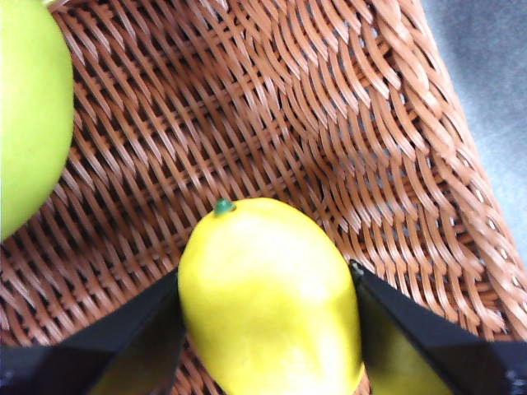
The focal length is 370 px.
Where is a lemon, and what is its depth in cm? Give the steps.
Location: (268, 296)
Opposite edges: (180, 296), (355, 296)
Size in the image = 355 - 180 = 175 px
Physical size ≈ 5.1 cm
Distance from the camera = focal length × physical size / size in the image = 370 × 5.1 / 175 = 10.8 cm
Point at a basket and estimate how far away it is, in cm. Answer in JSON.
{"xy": [319, 106], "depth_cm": 14.5}
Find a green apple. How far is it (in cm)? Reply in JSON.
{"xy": [35, 59], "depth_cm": 9.3}
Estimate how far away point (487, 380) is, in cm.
7.2
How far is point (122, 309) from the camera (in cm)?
9.6
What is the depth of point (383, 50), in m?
0.12
